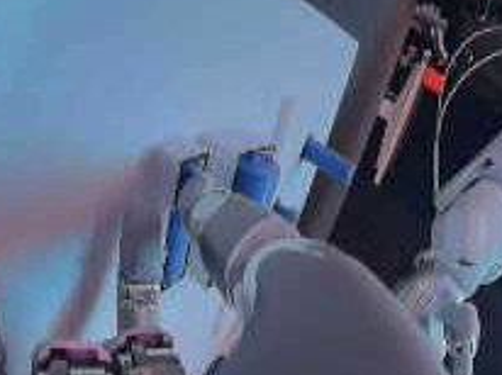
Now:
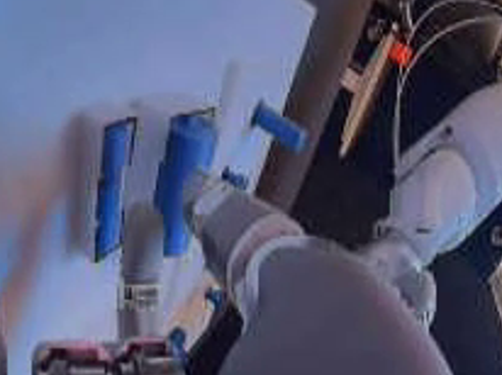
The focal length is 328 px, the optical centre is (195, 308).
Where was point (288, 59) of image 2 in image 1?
[334, 93]
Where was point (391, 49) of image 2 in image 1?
[424, 77]
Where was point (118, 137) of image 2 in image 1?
[191, 172]
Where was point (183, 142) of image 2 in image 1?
[249, 177]
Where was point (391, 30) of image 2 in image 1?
[423, 57]
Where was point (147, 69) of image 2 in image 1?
[214, 105]
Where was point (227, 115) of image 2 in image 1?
[285, 150]
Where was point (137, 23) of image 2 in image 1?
[208, 60]
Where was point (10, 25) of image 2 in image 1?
[96, 57]
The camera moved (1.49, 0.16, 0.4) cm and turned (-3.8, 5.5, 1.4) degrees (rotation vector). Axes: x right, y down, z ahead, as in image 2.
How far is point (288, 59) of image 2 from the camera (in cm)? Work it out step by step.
In image 1: (334, 93)
Lens distortion: too large to triangulate
Depth by eye ≈ 26.6 cm
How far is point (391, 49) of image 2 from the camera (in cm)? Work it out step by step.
In image 1: (424, 77)
Lens distortion: too large to triangulate
Depth by eye ≈ 119.5 cm
